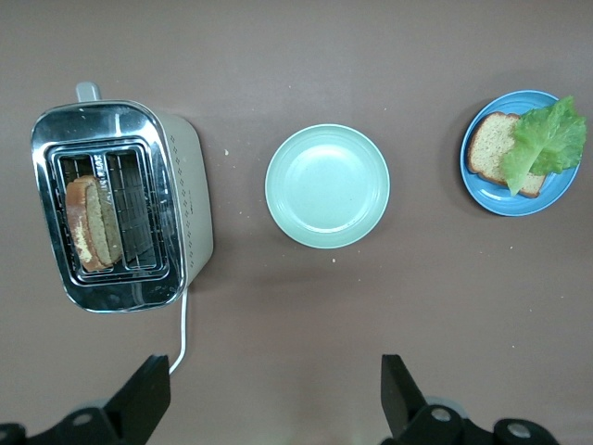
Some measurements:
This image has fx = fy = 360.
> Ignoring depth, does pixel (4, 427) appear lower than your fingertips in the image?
Yes.
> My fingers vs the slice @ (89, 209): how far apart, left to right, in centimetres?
Should be 21.2 cm to the left.
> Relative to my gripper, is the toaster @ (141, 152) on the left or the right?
Easy: left.
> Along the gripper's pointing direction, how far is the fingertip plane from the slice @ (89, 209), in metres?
Estimated 0.219 m.
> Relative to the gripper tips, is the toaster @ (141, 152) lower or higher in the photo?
The toaster @ (141, 152) is higher in the photo.
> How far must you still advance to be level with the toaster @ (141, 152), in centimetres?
That'd be 24.7 cm.
